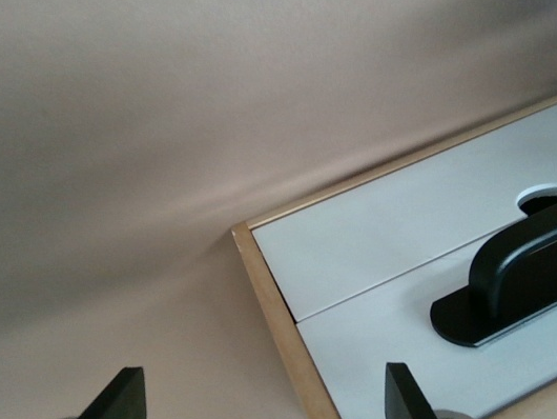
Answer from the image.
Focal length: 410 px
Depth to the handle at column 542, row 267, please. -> 0.197m
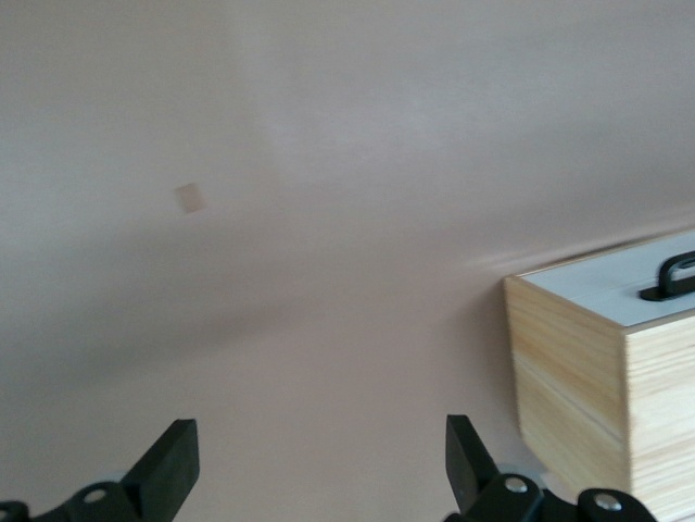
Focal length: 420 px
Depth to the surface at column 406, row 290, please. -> 0.530m
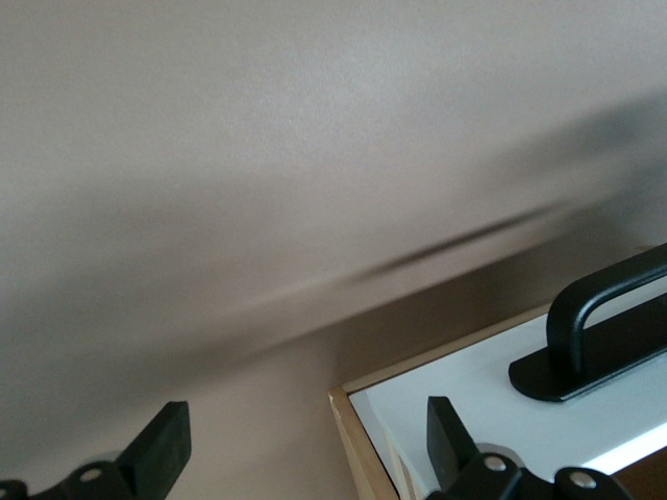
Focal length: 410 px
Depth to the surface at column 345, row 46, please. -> 0.263m
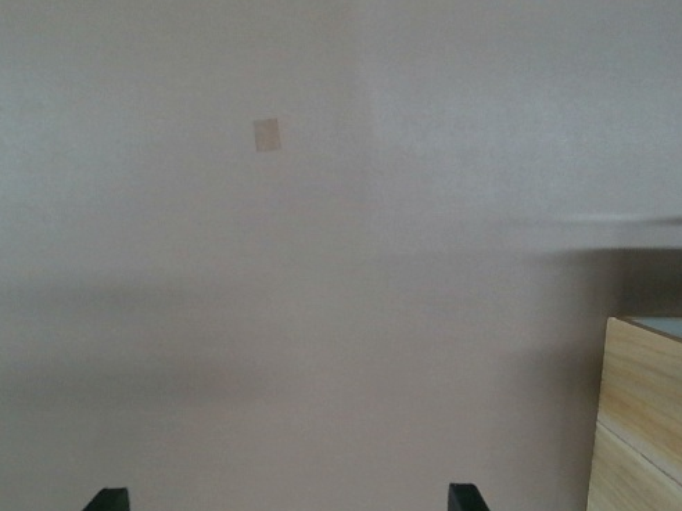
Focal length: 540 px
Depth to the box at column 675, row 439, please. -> 0.447m
